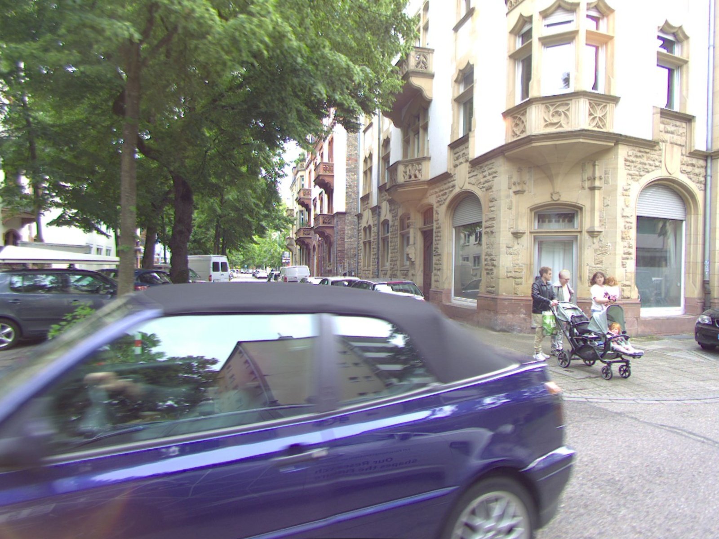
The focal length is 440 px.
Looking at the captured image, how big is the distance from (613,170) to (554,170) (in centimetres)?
127

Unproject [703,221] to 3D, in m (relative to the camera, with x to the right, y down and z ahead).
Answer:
(8.86, -1.19, 11.47)

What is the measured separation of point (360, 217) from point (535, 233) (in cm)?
1388

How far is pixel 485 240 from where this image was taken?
12.0 meters

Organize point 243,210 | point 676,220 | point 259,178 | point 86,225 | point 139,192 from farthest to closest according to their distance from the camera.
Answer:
point 243,210 > point 259,178 > point 139,192 > point 86,225 > point 676,220

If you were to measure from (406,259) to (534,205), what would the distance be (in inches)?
278

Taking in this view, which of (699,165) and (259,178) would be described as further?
(259,178)

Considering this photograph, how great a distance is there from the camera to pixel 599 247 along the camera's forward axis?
34.4ft

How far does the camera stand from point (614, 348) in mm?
6801

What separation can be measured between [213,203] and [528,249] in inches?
956

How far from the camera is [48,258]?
8644 mm

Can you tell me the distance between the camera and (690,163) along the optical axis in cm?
1159

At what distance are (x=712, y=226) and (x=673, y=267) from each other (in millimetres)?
1295

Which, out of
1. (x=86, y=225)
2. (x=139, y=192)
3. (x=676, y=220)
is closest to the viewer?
(x=676, y=220)

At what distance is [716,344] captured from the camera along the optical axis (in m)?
9.50

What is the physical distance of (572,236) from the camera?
11.1 meters

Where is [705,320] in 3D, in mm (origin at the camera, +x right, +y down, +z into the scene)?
(6850, 975, 8813)

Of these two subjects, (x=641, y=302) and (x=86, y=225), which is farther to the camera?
(x=86, y=225)

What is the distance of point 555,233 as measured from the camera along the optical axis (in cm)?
1126

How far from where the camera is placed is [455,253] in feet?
48.4

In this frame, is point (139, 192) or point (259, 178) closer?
point (139, 192)

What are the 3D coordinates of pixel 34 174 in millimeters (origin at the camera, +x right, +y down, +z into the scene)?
(-6936, -1949, 9414)

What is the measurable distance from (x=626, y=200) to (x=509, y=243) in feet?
9.12
